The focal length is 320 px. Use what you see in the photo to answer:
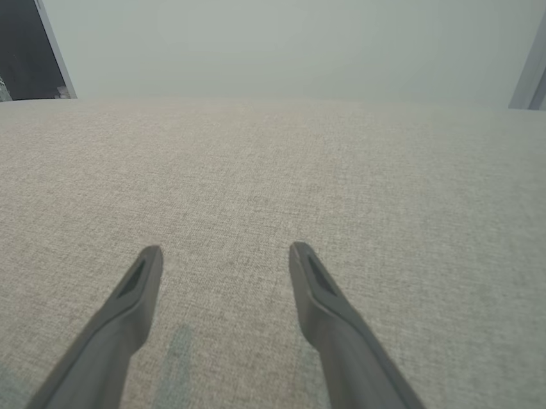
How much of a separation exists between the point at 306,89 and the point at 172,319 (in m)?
0.585

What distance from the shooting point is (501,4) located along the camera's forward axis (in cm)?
49.5

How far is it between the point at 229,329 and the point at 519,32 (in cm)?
62.6

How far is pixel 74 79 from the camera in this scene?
2.407 feet

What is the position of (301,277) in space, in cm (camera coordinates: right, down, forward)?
(0.8, 2.1, 9.3)

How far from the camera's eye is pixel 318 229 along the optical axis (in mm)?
162

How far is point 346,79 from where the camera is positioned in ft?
1.985

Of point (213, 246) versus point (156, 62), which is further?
point (156, 62)

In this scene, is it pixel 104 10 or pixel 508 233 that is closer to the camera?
pixel 508 233

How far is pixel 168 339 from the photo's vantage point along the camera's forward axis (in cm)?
11.5

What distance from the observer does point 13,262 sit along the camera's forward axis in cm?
14.4

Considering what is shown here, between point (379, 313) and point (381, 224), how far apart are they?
5.1 cm

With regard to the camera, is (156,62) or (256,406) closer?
(256,406)

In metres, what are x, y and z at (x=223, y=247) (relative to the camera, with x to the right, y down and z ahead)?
(-0.023, 0.021, 0.151)

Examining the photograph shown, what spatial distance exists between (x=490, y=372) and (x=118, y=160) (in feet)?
0.758

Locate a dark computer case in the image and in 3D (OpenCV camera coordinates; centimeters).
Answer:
(17, 41), at (-89.0, -57.8, 95.9)

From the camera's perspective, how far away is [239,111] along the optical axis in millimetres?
303

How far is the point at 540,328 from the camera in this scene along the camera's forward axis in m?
0.124
